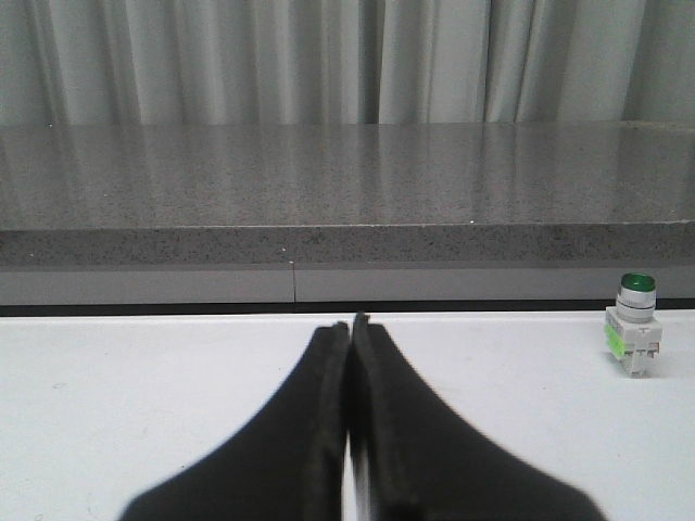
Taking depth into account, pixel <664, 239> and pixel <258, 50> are 83 cm apart.
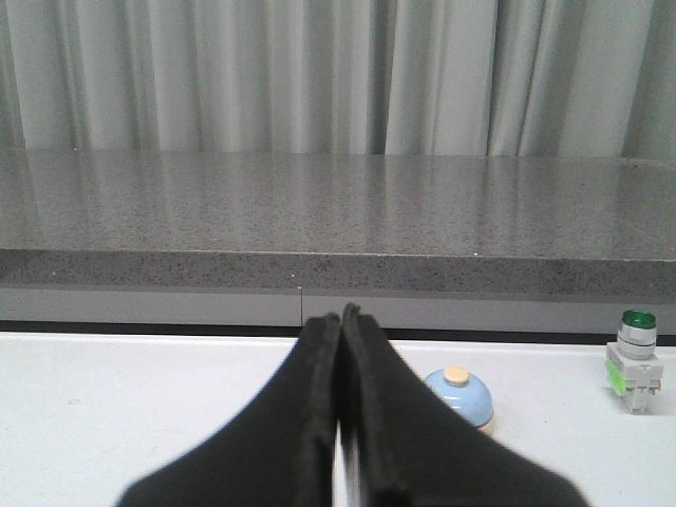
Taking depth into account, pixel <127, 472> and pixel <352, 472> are 34 cm apart.
